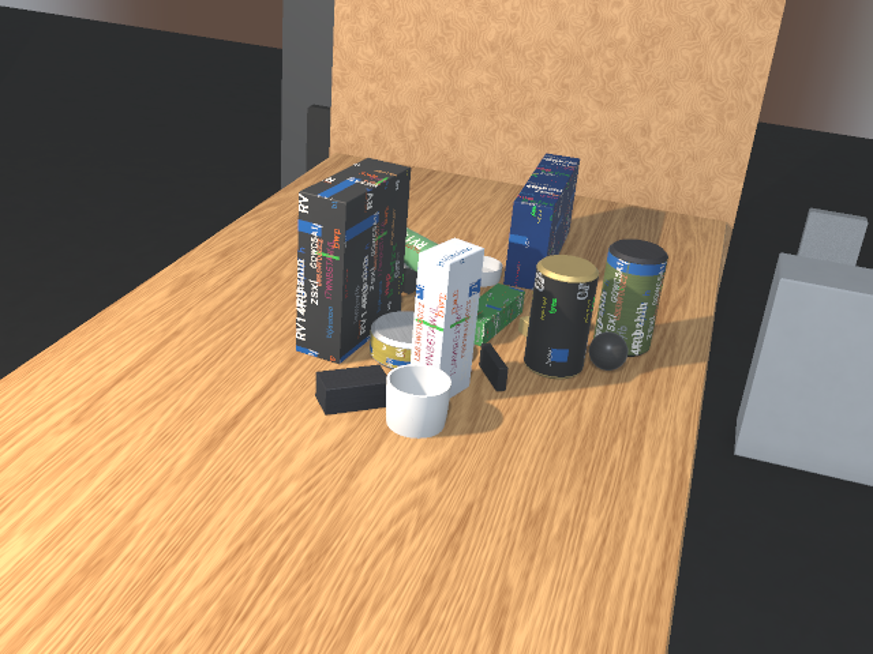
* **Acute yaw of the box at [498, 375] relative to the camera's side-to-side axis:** 73°
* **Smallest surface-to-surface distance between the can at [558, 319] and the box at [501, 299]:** 5.1 cm
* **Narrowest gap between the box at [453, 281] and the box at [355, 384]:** 2.6 cm
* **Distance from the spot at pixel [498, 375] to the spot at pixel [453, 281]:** 13.5 cm
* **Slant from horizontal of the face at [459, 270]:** 90°
